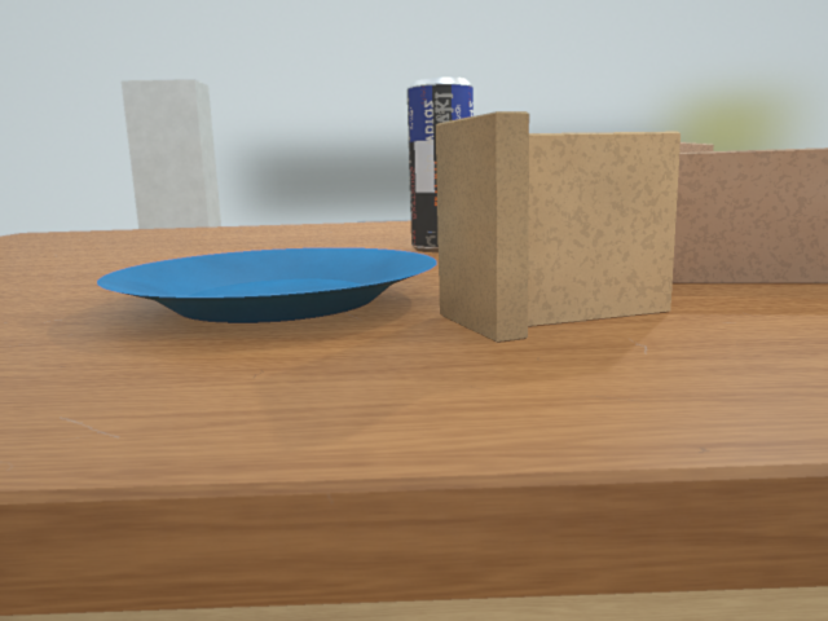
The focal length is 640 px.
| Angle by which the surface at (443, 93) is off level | 90° |
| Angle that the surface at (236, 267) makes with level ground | 23° |
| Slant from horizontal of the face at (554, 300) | 90° |
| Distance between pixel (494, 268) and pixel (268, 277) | 19 centimeters |
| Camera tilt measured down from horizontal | 12° |
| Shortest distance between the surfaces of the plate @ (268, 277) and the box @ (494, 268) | 1 centimeter |
